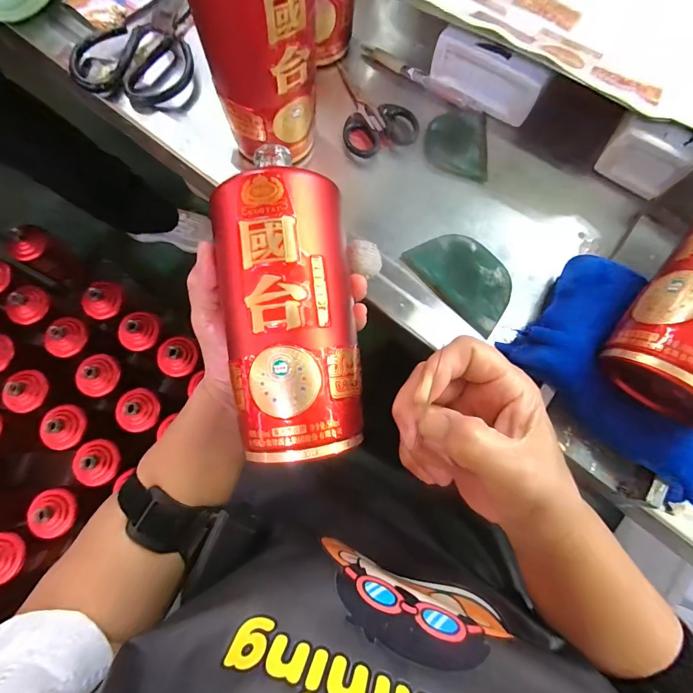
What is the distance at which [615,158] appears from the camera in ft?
1.125

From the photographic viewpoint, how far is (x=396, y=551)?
0.294 m

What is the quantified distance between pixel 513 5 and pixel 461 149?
0.137 meters

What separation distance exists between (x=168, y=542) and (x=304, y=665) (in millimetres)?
157

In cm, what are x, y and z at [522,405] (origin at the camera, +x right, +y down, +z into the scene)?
(9.2, 3.0, 19.9)

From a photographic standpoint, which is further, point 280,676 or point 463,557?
point 463,557

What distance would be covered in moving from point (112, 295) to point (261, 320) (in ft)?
2.242

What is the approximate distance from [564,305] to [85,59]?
483 millimetres

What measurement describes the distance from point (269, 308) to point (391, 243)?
0.550 feet

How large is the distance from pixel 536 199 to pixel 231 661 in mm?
404

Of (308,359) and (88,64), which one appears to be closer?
(308,359)

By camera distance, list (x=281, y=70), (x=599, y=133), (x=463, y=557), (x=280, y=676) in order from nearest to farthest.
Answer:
(x=280, y=676)
(x=281, y=70)
(x=463, y=557)
(x=599, y=133)

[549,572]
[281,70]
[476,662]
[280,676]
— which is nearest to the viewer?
[280,676]

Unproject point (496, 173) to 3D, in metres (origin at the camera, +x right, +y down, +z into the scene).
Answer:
(0.141, -0.163, 0.361)

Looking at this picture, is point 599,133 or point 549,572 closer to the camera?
point 549,572

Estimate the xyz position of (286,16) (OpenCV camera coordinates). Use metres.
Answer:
(-0.038, -0.206, 0.242)

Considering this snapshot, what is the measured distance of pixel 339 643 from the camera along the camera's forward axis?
0.172m

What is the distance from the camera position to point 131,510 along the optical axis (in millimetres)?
273

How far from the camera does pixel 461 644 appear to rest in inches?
7.36

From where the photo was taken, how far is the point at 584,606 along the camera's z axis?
0.687ft

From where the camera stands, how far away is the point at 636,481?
26.2 centimetres

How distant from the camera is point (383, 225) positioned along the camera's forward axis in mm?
350

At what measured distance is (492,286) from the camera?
317 mm
